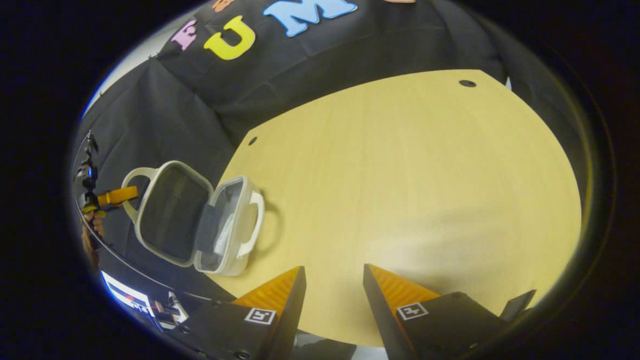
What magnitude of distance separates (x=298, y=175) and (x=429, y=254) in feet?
1.086

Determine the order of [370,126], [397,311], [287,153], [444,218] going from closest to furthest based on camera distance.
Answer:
[397,311], [444,218], [370,126], [287,153]

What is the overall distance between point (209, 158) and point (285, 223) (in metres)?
1.253

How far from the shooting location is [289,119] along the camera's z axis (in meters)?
0.679

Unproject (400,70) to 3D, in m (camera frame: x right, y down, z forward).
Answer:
(0.318, -0.516, 0.527)

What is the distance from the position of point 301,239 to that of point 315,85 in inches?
30.75

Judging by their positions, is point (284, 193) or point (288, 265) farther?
point (284, 193)

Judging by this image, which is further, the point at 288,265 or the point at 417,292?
the point at 288,265

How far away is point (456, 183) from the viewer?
20.2 cm

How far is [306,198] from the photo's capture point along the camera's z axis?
356 mm

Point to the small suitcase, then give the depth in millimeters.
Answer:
(198,221), 421 millimeters

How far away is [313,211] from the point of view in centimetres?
32.7

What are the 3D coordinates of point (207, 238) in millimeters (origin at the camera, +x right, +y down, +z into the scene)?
(-337, 187, 412)

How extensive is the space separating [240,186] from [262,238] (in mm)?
172

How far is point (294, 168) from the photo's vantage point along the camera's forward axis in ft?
1.460

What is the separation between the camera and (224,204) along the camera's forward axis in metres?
0.494

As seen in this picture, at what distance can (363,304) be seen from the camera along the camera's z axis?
17.5cm

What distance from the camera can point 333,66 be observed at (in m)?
0.620
